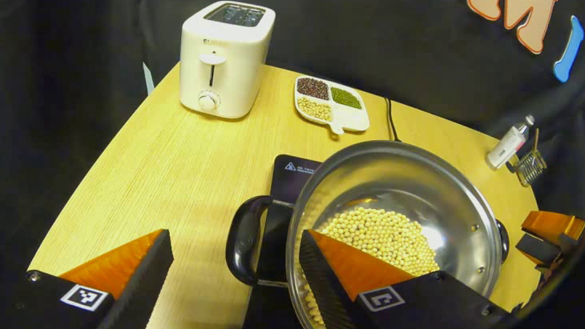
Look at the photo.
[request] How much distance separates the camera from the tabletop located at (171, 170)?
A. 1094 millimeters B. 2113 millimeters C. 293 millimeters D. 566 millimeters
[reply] C
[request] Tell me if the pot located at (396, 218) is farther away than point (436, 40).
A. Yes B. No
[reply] B
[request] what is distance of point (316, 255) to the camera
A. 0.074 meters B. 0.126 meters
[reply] B
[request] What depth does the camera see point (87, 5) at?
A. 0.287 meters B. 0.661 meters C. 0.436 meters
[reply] A
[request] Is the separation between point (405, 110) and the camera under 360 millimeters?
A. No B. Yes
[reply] A
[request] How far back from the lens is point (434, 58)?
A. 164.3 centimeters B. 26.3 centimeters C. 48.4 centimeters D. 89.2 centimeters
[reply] C
